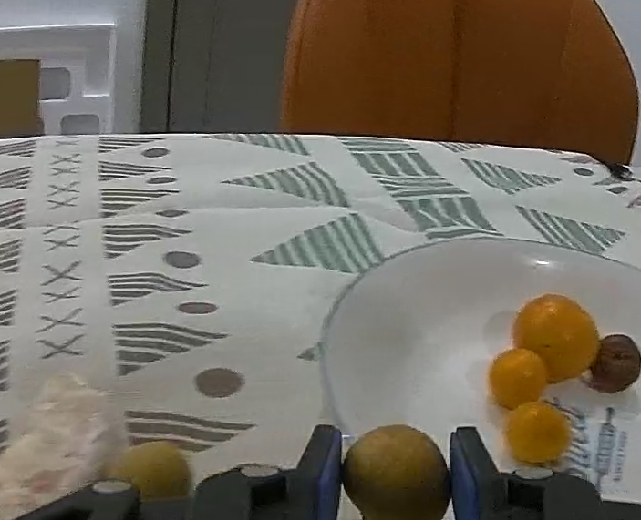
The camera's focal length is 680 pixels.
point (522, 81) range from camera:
804 mm
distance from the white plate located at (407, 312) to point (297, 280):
69 mm
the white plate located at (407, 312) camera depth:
286 mm
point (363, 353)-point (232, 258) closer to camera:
point (363, 353)
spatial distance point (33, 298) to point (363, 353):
160 mm
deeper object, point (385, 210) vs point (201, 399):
point (385, 210)
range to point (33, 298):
301 mm
